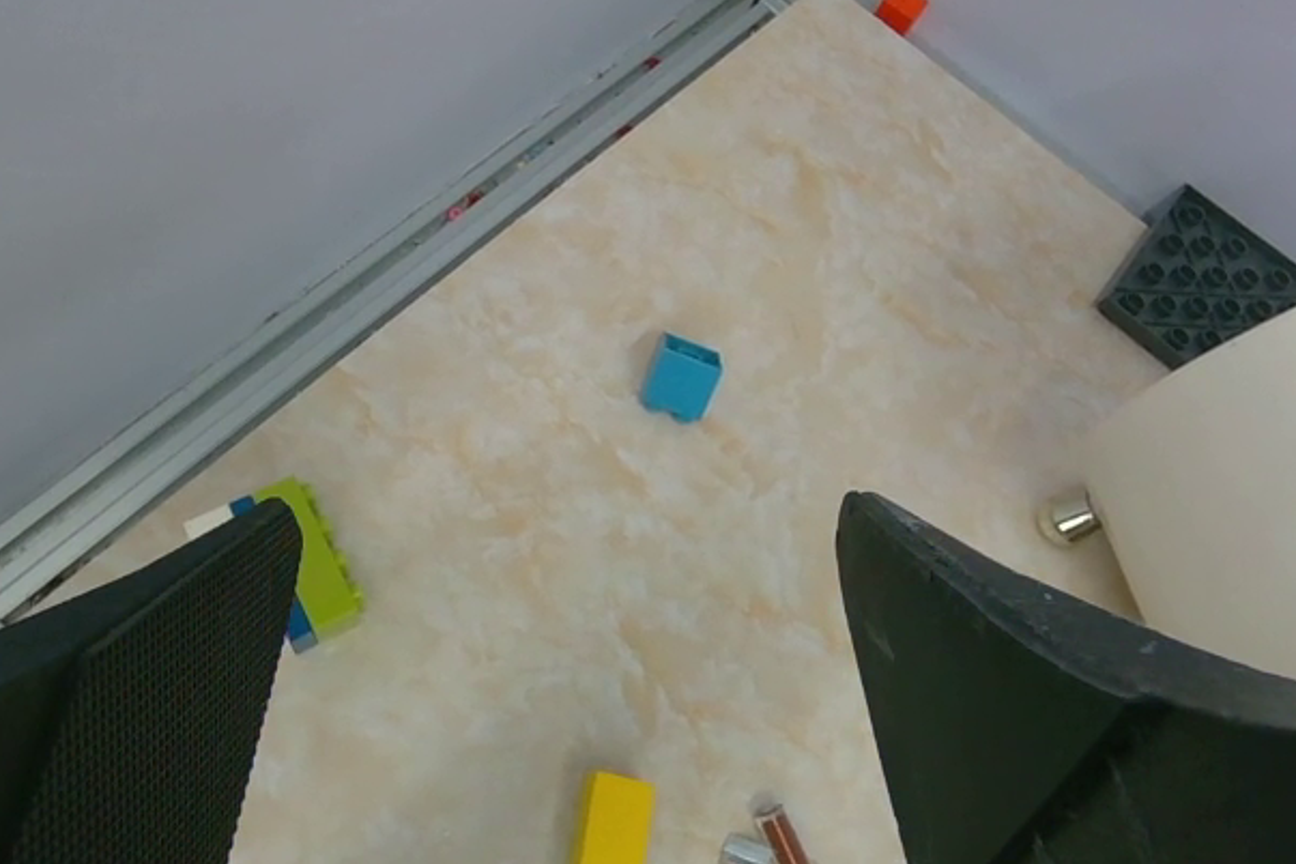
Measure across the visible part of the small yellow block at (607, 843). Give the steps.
True size ≈ 2.7 cm
Edge pixels: (577, 838), (645, 850)
Size in the image = √((645 - 577)² + (850 - 838)²) = 69 px
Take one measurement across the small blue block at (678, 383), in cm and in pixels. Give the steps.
True size ≈ 3.7 cm
Edge pixels: (667, 414), (694, 344)
Size in the image = √((694 - 667)² + (414 - 344)²) = 75 px
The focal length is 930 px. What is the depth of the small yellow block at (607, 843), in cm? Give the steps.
Depth = focal length × true size / size in the image = 930 × 2.7 / 69 = 36.4 cm
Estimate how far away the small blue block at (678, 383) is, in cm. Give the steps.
Depth = focal length × true size / size in the image = 930 × 3.7 / 75 = 45.9 cm
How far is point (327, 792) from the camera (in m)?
0.37
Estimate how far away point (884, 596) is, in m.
0.12
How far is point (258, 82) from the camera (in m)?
0.36
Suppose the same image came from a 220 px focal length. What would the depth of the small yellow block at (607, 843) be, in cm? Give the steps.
Depth = focal length × true size / size in the image = 220 × 2.7 / 69 = 8.6 cm
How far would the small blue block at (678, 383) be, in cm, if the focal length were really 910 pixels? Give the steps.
Depth = focal length × true size / size in the image = 910 × 3.7 / 75 = 44.9 cm
